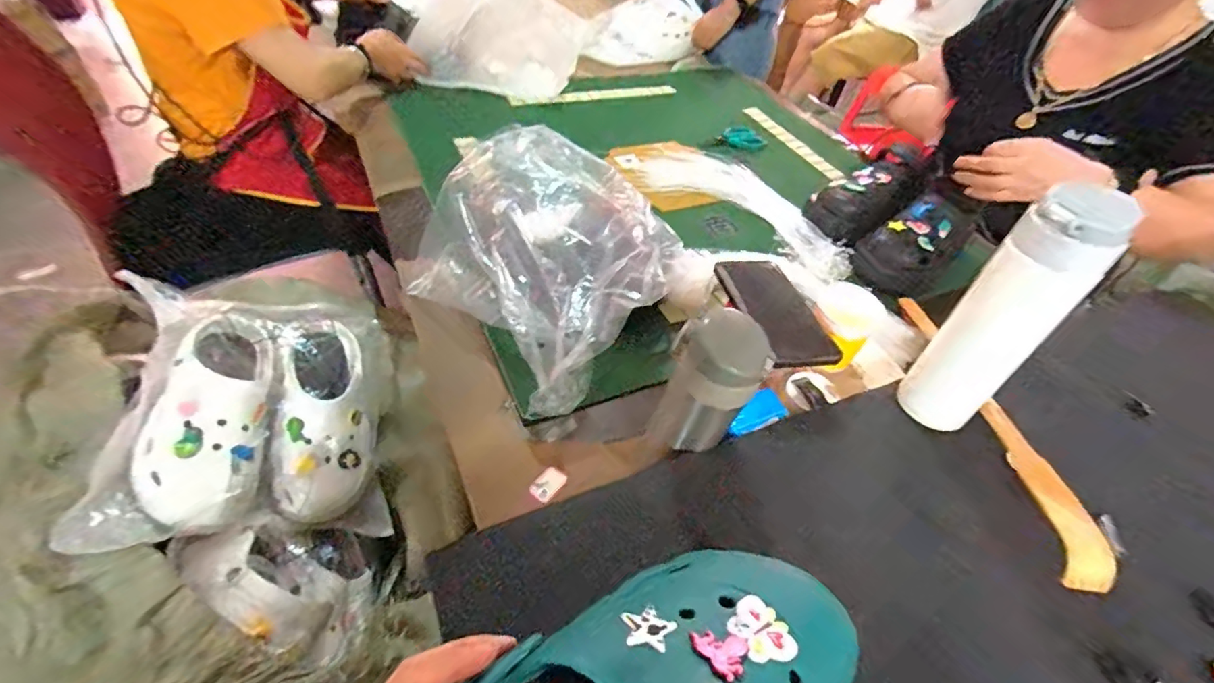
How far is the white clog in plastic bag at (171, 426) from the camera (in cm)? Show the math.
Edge pixels: (236, 315), (100, 553)
Actual size ~ 30.5 cm
Size in pixels = sqrt((236 - 100)**2 + (553 - 315)**2) = 274 px
Focal length ~ 530 px
Distance = focal length * actual size / size in pixels = 530 * 30.5 / 274 = 59.0 cm
